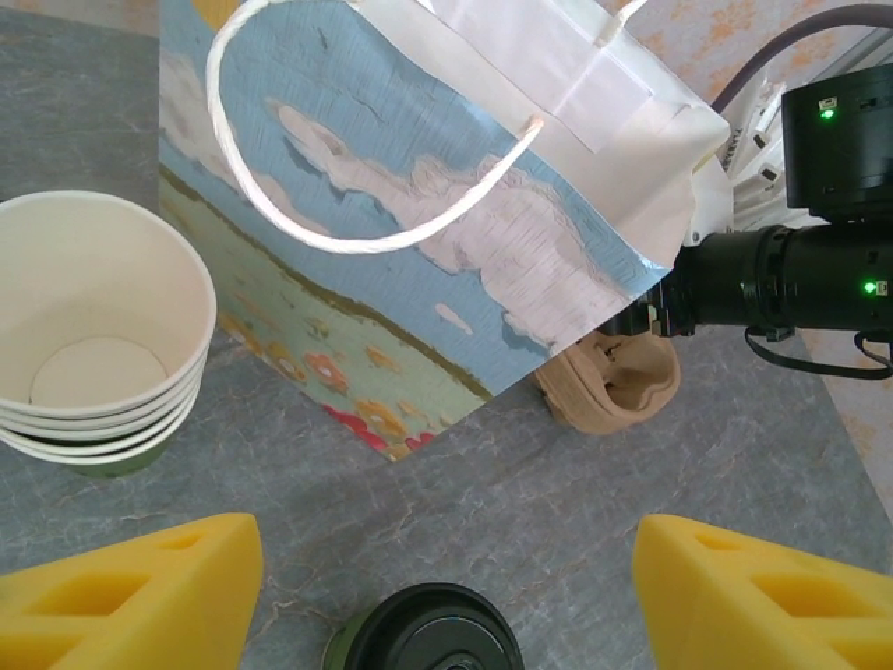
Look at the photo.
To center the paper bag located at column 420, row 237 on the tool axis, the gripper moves 1 cm to the left and 3 cm up.
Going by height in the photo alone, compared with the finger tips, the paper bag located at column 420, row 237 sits higher.
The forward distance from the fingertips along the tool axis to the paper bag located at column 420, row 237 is 7 cm.
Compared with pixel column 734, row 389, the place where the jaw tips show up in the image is lower.
